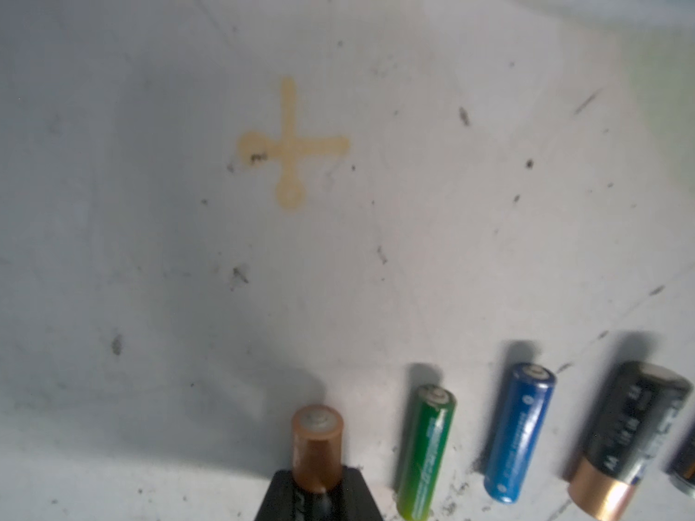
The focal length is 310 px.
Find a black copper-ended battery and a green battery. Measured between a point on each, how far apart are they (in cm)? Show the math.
Black copper-ended battery: at (648, 394), depth ≈ 8.7 cm
Green battery: at (435, 401), depth ≈ 8.6 cm
Gap in the image plane ≈ 6.0 cm
Depth gap = 8.7 - 8.6 = 0.1 cm
Distance = sqrt(gap in the image plane^2 + depth gap^2) = sqrt(6.0^2 + 0.1^2) = 6.0 cm
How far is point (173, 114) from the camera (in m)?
0.065
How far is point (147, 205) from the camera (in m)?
0.070
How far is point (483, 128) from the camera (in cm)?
7.0
